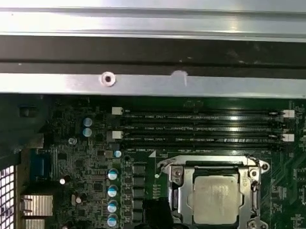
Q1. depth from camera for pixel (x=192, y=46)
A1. 8.2 cm.

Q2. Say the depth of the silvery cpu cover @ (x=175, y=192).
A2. 22.9 cm.

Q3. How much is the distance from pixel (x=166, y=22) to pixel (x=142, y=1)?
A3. 3.2 cm.

